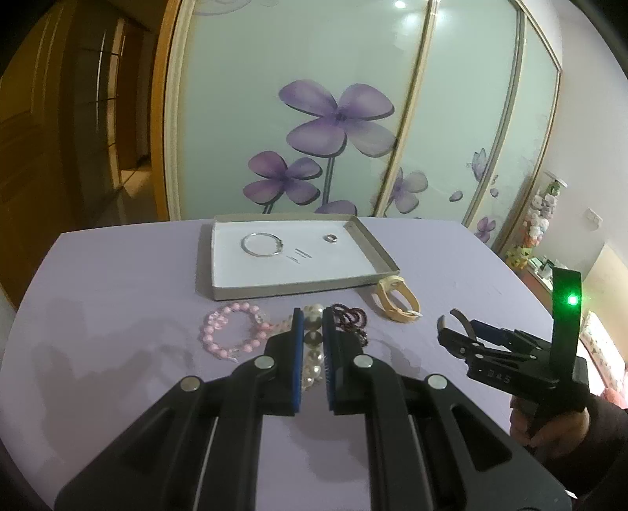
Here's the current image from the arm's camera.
Input: Camera-to-point (349, 110) range, in millimetres?
Output: In this image, the depth of point (349, 110) is roughly 703 millimeters.
Input: Of point (395, 142) and point (420, 294), which lies nearer to the camera?
Output: Of point (395, 142) and point (420, 294), the one in front from the camera's view is point (420, 294).
Input: What's the distance from my viewpoint to point (221, 303), in millimetres?
Output: In this image, the depth of point (221, 303) is roughly 301 millimeters.
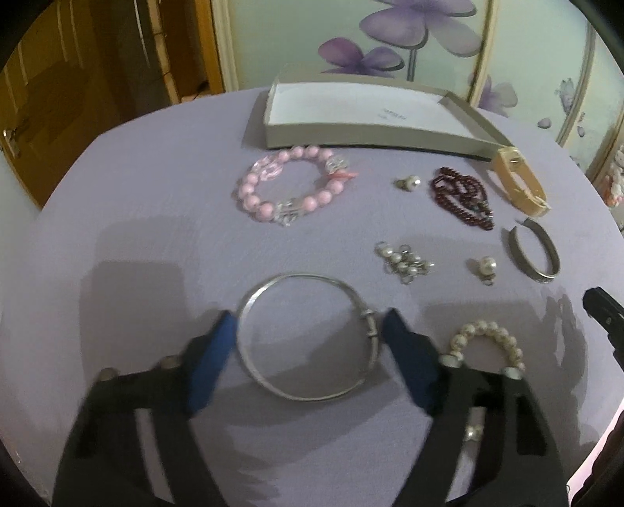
Input: Camera-to-point (141, 214) range, in millimetres?
Output: In this image, the depth of point (141, 214) is roughly 166 millimeters.
Input: Of point (260, 302) and point (458, 85), which lies nearer to the camera?
Output: Of point (260, 302) and point (458, 85), the one in front from the camera's view is point (260, 302).
Input: What's the distance from my viewpoint to point (140, 320), in millimetres?
Output: In this image, the depth of point (140, 320) is roughly 117 millimeters.
